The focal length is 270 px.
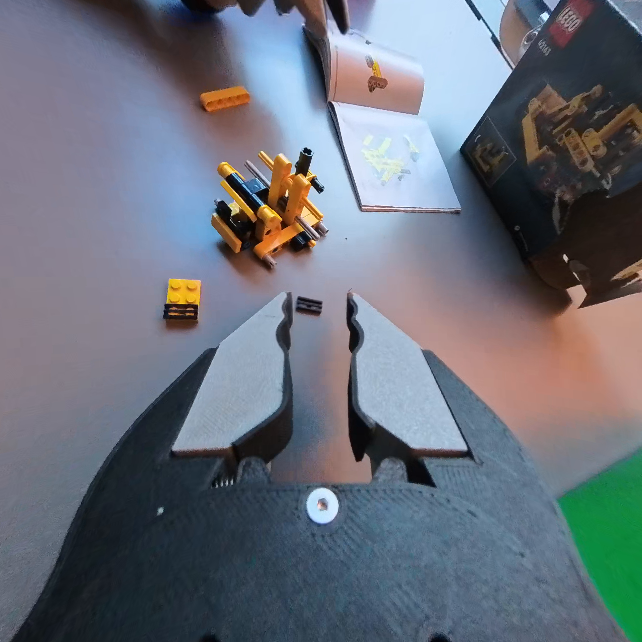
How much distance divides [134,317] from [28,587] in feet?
0.350

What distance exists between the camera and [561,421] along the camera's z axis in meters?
0.192

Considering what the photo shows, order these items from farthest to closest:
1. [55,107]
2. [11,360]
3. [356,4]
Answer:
[356,4]
[55,107]
[11,360]

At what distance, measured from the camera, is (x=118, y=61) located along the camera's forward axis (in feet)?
0.639

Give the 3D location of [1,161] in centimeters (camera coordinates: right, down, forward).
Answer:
(-17.5, -8.7, 14.7)

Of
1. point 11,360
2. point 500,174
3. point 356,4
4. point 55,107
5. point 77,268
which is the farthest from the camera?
point 356,4

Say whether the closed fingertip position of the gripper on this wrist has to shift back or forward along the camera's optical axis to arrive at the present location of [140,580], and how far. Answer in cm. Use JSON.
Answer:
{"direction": "back", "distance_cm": 11.2}

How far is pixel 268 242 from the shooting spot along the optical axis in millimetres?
168

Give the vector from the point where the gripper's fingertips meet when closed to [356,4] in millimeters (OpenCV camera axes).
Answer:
(44, -374, 177)

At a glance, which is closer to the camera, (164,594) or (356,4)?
(164,594)

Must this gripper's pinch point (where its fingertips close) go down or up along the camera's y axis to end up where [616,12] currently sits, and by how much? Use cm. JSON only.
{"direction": "up", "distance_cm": 16.6}

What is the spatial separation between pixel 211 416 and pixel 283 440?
0.020 metres

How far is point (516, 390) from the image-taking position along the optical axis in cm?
19.1

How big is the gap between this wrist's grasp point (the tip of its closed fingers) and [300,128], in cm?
16.3

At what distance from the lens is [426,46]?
34.3 centimetres

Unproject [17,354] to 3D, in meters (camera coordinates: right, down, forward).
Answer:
(-0.135, 0.015, 0.120)

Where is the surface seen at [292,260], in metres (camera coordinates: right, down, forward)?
(-0.019, -0.040, 0.177)

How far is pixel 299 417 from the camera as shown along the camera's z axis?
144mm

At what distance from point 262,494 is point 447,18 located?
615 millimetres

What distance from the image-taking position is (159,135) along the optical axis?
0.599 ft

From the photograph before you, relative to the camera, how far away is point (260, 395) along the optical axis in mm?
76

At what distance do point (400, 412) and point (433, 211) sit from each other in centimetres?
21.5

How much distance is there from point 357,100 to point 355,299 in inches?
9.16

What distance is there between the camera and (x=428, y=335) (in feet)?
0.613

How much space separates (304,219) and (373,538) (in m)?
0.165

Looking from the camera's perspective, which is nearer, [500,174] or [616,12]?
[616,12]

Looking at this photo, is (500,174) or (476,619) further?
(500,174)
